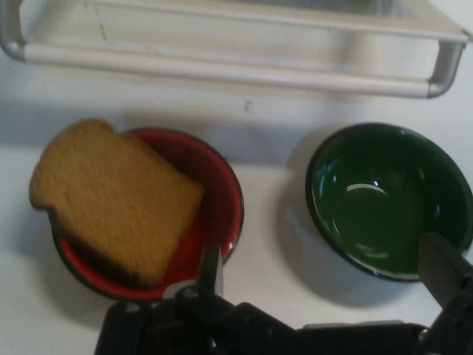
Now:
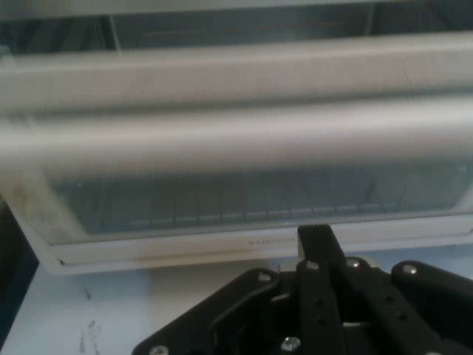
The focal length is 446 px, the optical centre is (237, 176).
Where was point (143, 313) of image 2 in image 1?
out of view
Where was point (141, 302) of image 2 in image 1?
out of view
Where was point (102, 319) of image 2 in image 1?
out of view
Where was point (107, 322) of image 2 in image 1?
out of view
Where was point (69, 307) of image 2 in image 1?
out of view
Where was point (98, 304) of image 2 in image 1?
out of view
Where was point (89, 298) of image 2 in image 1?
out of view
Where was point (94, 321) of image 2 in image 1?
out of view
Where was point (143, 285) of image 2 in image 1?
out of view
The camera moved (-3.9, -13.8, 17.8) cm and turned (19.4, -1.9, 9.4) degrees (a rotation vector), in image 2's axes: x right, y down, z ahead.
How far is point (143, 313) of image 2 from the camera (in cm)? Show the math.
In image 1: out of view, so can't triangulate
Depth by eye ≈ 42.6 cm
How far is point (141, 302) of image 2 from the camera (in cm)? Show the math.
In image 1: out of view, so can't triangulate
Depth by eye ≈ 43.6 cm
